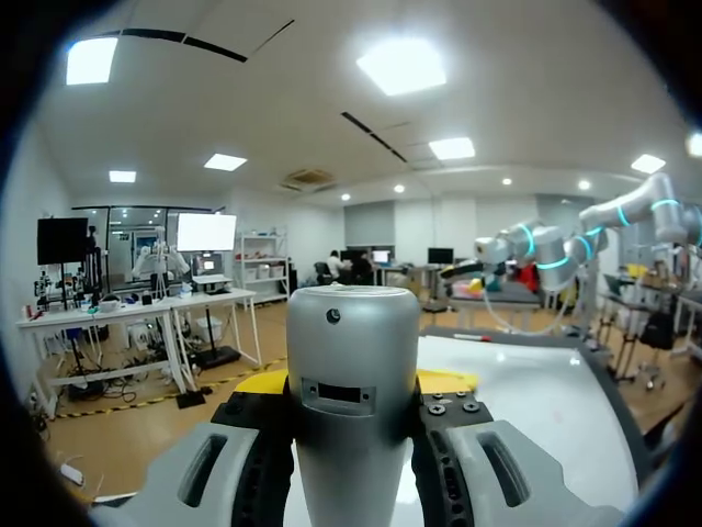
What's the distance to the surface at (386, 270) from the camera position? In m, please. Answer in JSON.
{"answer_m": 5.375}

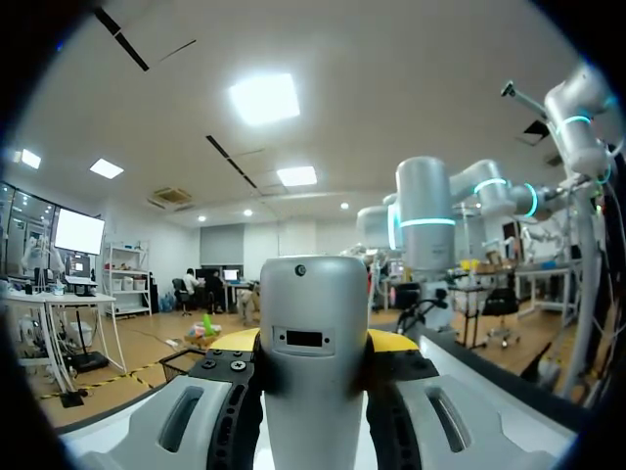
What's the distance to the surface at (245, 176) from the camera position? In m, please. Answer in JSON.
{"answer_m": 3.275}

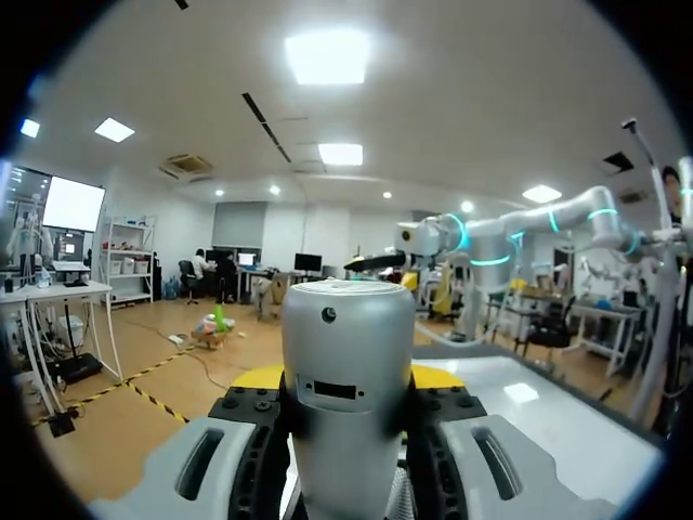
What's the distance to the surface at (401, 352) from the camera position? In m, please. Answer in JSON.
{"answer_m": 0.074}

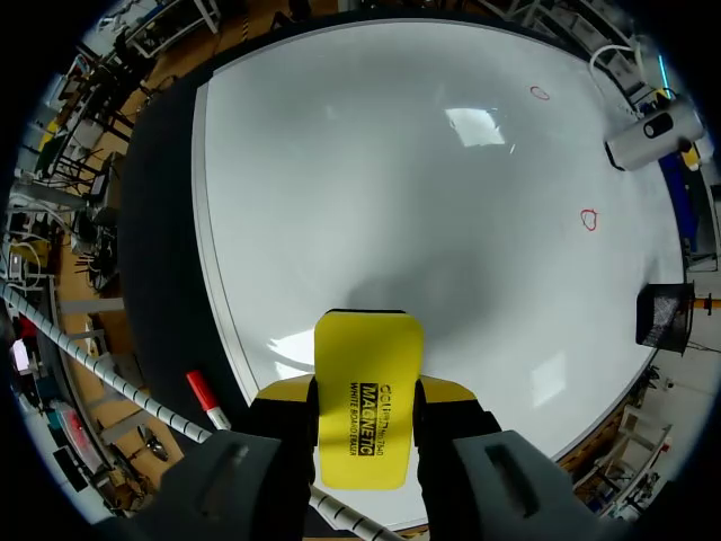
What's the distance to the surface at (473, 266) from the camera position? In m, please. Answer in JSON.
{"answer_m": 0.156}

